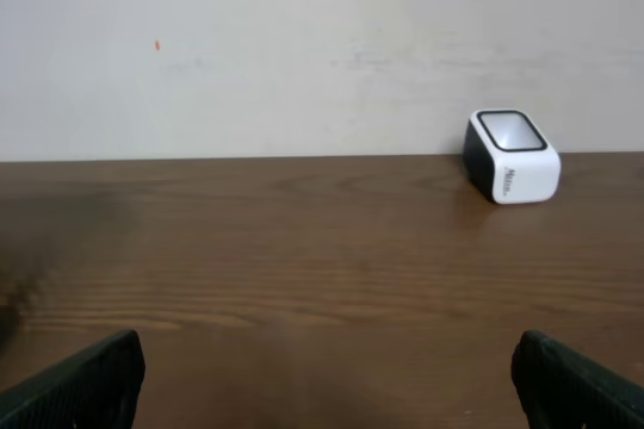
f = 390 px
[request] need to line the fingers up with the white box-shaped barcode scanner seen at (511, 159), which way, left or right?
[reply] right
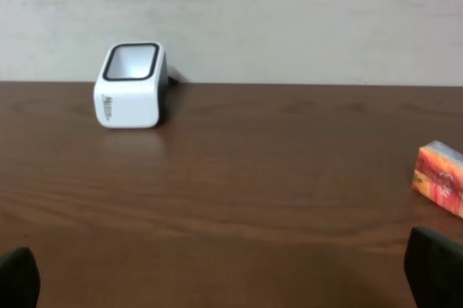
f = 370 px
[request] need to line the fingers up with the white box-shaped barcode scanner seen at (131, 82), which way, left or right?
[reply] left
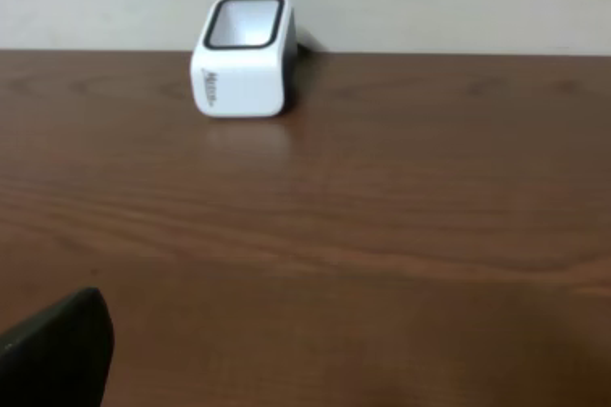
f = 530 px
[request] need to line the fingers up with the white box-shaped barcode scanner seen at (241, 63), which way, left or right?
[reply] left
